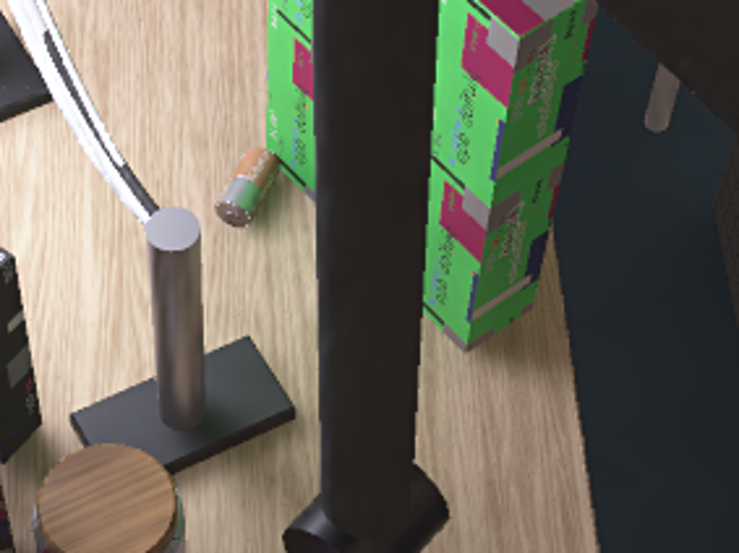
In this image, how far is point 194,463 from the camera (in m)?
1.21

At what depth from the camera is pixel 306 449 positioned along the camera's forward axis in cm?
122.3

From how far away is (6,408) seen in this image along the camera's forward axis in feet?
3.83

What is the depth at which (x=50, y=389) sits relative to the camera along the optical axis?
1239 mm

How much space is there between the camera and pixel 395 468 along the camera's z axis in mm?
949

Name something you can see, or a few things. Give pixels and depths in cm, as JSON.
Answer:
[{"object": "jar", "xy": [110, 543], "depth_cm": 106.9}]

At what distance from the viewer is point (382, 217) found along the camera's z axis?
2.598 ft

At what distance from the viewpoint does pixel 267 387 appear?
1.23 meters
